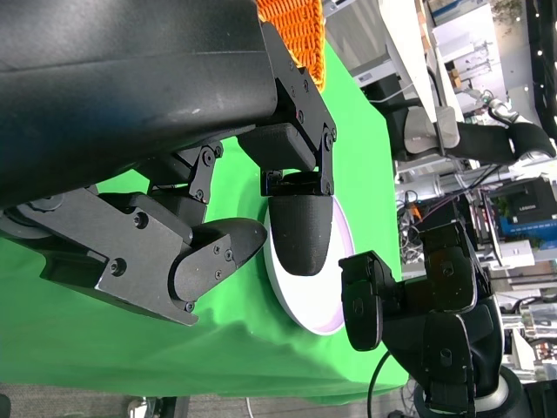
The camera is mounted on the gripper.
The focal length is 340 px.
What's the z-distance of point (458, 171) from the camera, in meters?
2.526 meters
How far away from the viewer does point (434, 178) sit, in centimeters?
264.6 centimeters
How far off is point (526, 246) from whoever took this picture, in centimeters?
314.7 centimeters
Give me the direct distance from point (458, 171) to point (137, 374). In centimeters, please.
261.3 centimeters
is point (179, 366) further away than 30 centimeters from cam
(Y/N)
Y
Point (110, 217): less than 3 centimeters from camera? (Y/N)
N
